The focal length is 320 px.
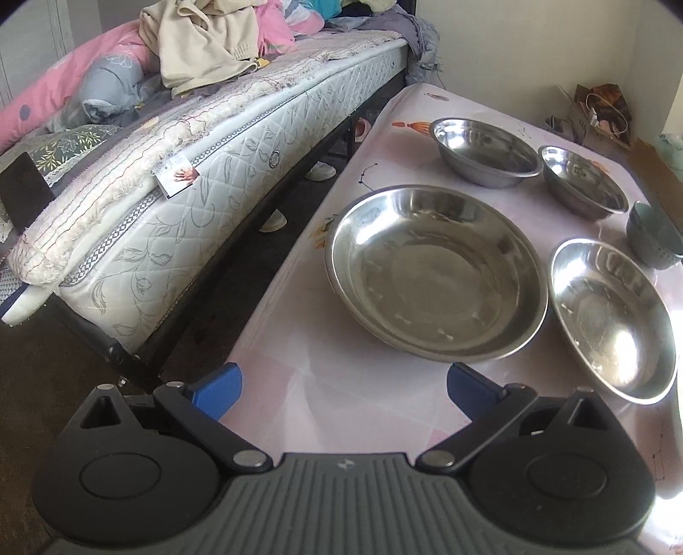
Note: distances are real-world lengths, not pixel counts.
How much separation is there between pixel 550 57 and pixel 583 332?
1910 mm

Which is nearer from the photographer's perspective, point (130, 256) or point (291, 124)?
point (130, 256)

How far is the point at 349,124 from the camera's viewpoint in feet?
3.285

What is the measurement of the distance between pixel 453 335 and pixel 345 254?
11.4 cm

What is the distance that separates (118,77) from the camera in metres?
0.520

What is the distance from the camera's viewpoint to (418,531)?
0.041m

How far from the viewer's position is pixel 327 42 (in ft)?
2.853

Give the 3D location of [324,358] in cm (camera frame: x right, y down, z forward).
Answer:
(-1.5, 5.1, 23.8)

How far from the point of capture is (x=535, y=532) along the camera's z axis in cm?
3.5

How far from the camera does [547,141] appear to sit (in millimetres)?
526

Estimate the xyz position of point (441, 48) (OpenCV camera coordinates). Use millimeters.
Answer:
(576, -1449, 1421)

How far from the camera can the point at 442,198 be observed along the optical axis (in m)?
0.309

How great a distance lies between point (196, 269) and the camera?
0.542 metres

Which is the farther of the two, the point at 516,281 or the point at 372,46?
the point at 372,46

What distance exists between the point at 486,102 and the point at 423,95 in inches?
55.44

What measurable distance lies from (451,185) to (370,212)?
0.150 m

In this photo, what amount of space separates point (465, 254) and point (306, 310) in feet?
0.541

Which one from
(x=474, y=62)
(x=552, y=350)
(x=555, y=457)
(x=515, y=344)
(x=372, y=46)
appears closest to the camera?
(x=555, y=457)

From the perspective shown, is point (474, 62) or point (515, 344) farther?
point (474, 62)

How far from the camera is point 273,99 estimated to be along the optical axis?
56.0 centimetres

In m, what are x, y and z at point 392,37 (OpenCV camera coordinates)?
(0.209, -1.115, 1.061)

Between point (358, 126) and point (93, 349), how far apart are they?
141.2 centimetres

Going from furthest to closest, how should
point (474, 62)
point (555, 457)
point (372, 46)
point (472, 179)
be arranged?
point (474, 62)
point (372, 46)
point (472, 179)
point (555, 457)
